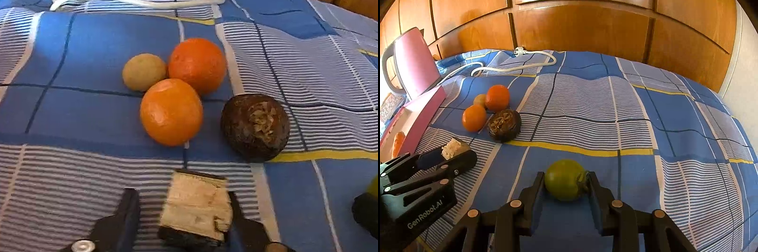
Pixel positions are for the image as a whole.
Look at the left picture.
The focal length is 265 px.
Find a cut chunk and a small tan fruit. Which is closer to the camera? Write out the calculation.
Cut chunk: pixel (196, 212), depth ≈ 9.9 cm
Small tan fruit: pixel (144, 71), depth ≈ 16.1 cm
Depths: 9.9 < 16.1
Closer to the camera: cut chunk
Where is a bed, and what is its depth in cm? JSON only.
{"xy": [77, 70], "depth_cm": 18.0}
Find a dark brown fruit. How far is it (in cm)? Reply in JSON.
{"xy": [255, 126], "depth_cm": 13.4}
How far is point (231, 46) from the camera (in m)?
0.216
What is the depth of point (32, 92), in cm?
16.1
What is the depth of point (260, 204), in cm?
12.5
